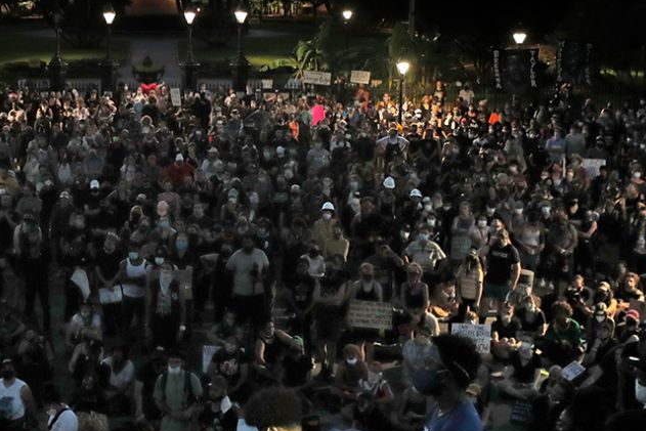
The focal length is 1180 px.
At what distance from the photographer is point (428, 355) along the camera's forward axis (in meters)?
11.1

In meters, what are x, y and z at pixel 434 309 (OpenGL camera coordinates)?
(1.24, -1.06, -13.96)

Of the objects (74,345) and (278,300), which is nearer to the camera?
(74,345)

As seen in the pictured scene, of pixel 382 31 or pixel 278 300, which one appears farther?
pixel 382 31

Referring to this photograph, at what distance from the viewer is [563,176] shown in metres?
19.9

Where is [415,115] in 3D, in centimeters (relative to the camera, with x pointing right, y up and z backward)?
(218, 241, -2864)

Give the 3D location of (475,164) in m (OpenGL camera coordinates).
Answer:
(2.69, 0.94, -21.63)

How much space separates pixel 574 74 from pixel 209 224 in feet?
65.1

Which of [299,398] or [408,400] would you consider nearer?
[299,398]

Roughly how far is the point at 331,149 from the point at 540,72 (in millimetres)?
22556

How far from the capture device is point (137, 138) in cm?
2275

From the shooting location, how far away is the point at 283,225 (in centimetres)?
1713

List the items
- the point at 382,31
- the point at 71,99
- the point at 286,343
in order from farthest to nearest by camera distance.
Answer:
the point at 382,31, the point at 71,99, the point at 286,343

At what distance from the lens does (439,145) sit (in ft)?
74.7

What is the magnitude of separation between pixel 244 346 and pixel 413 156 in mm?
10613

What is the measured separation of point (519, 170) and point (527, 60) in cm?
1248

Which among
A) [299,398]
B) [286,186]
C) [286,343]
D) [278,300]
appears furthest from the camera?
[286,186]

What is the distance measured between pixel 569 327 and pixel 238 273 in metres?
3.53

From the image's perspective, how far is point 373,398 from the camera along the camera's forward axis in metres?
10.7

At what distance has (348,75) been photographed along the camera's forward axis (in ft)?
126

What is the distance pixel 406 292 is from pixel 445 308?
0.74 meters

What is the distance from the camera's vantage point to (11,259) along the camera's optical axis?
48.0ft

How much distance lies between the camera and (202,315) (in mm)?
15031
